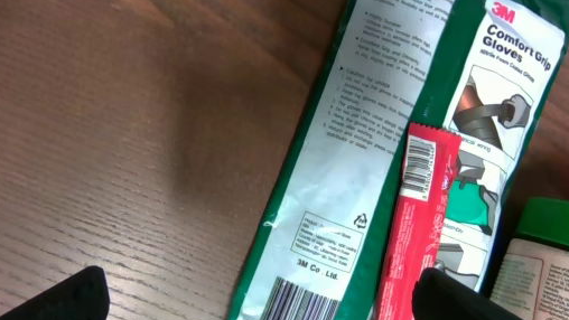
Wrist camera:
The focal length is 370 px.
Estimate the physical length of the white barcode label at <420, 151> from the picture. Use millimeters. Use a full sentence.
Measured along its longest side, the white barcode label at <420, 151> is about 32 mm.

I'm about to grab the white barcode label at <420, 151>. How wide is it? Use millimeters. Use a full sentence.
The real width of the white barcode label at <420, 151> is roughly 15 mm.

